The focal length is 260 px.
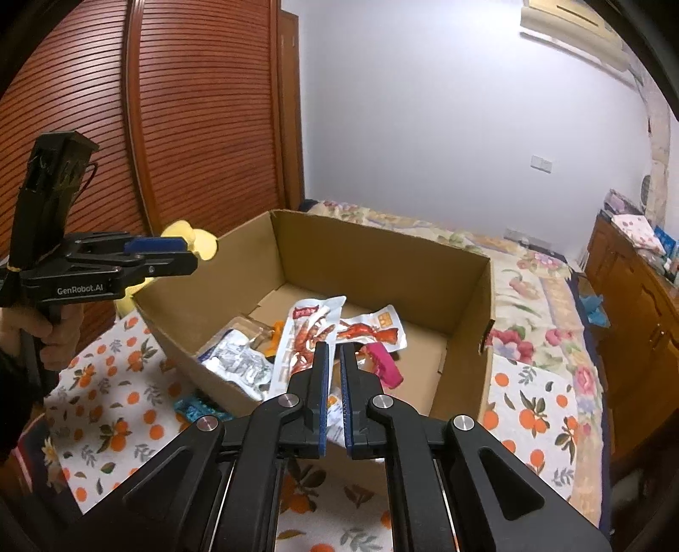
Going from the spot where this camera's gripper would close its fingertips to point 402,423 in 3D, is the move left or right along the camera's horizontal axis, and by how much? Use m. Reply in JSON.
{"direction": "right", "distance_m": 0.020}

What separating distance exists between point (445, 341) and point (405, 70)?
6.445 feet

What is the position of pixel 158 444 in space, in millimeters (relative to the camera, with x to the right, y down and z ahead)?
(-188, 176, 195)

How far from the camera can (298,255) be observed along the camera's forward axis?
388 millimetres

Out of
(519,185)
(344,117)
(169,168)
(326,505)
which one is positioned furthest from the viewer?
(344,117)

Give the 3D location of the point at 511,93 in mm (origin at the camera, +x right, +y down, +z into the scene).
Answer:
(1216, -1279, 1107)

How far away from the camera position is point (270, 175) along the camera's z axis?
1180mm

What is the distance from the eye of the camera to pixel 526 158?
1.31m

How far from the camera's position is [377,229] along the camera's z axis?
30.8 cm

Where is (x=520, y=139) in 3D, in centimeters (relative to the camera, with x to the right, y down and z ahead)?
(130.5, -98.9, 126.5)

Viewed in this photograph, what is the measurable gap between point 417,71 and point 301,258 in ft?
6.14

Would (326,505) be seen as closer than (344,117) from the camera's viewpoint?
Yes

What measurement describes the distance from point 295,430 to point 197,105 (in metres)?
1.04

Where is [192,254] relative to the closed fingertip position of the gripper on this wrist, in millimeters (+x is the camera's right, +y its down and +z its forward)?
(-109, -58, 51)

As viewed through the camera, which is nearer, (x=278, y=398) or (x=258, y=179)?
(x=278, y=398)

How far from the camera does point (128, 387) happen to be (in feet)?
0.81

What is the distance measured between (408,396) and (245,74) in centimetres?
122.0

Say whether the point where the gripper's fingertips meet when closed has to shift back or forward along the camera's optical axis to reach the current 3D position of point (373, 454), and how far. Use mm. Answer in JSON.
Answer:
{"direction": "back", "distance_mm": 62}

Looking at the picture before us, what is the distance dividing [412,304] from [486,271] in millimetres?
115

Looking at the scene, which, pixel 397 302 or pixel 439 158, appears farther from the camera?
pixel 439 158

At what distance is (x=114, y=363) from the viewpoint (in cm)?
27.4

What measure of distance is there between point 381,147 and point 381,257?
1856mm

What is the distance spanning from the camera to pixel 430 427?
70 mm

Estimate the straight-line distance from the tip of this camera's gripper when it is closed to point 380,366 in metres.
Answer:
0.14

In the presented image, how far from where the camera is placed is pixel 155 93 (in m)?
0.53

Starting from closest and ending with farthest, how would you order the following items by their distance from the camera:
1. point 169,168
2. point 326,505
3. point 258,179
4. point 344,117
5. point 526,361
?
1. point 326,505
2. point 526,361
3. point 169,168
4. point 258,179
5. point 344,117

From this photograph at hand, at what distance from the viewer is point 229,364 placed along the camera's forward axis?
0.26 meters
